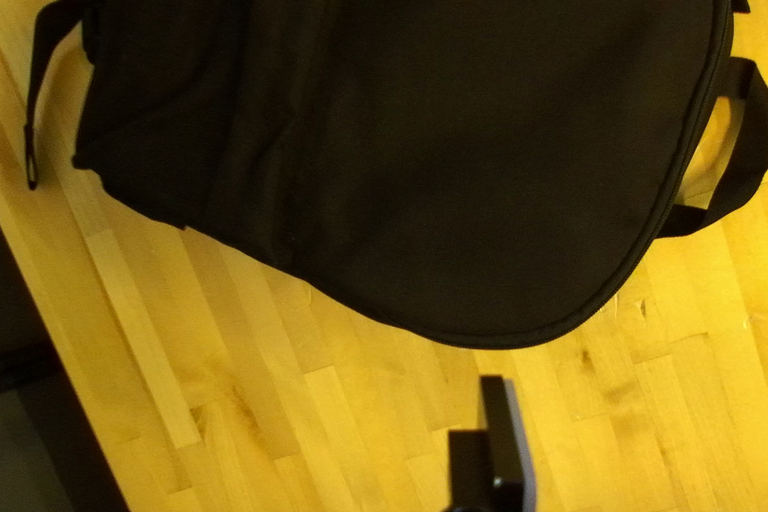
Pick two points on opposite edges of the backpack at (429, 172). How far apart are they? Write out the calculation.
Physical size ≈ 55.8 cm
Edges: (27, 172), (764, 172)
Size in the image = 764 - 27 = 737 px
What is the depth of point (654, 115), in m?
0.36
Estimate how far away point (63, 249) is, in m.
0.57
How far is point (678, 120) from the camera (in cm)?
36.3
